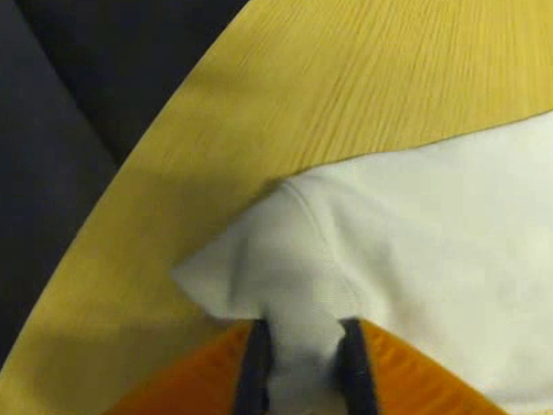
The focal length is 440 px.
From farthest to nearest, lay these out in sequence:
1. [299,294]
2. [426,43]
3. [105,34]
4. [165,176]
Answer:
[105,34]
[426,43]
[165,176]
[299,294]

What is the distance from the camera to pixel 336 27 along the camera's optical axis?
23.2 cm

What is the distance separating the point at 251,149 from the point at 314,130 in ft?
0.102

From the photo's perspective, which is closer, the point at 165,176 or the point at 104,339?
the point at 104,339

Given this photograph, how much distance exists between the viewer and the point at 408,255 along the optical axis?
153 millimetres

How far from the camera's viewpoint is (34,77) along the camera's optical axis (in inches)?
17.69

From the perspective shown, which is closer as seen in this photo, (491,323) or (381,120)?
(491,323)

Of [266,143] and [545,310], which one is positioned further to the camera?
[266,143]

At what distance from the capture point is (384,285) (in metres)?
0.149

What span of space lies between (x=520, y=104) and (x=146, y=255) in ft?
0.677

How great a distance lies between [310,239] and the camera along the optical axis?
0.506ft

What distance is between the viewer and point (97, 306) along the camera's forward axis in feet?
0.495

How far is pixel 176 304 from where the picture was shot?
0.153 metres

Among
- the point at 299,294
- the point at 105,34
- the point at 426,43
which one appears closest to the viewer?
the point at 299,294

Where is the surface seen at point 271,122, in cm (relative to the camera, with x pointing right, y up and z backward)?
(-0.2, 4.4, -19.6)

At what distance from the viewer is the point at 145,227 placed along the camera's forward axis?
168 millimetres

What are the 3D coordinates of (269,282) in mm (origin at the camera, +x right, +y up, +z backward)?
(-3, -30, -148)

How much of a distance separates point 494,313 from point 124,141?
59.2 cm

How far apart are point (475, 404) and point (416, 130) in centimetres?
14.6

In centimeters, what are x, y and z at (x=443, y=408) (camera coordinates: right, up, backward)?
(3.8, -5.7, -8.9)

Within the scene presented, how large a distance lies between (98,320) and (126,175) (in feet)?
0.236

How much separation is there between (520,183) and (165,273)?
0.156m

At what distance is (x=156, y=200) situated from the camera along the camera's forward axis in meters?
0.175
